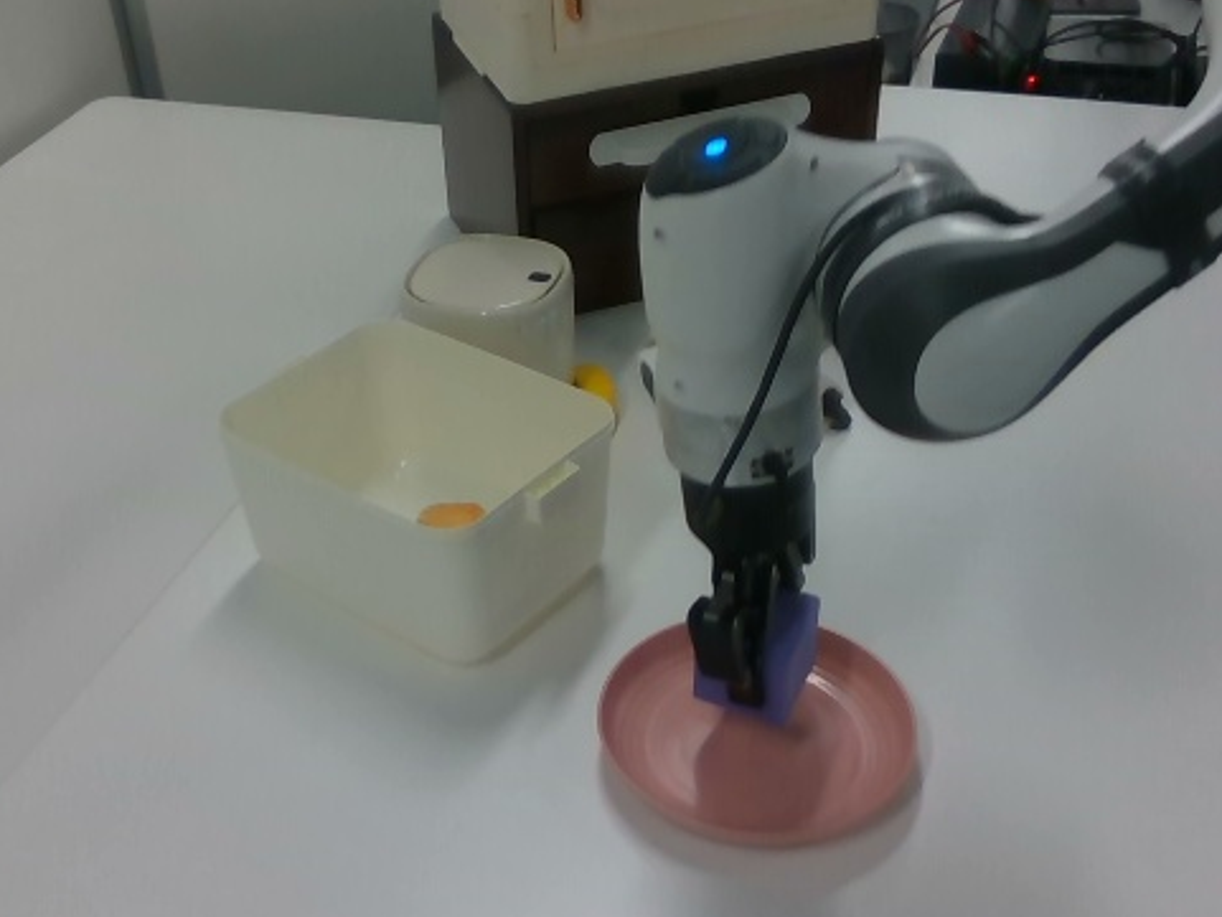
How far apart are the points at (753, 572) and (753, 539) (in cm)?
3.3
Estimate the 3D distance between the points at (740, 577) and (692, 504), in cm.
5.1
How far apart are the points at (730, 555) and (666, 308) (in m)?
0.16
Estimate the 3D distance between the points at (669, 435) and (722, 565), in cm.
8.7
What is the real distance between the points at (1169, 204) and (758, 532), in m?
0.27
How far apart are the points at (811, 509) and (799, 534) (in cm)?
1.6
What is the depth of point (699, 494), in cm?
84.2
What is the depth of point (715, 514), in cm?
84.5
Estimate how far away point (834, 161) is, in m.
0.74
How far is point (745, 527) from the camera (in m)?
0.84
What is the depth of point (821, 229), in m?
0.76
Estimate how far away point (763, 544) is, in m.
0.85
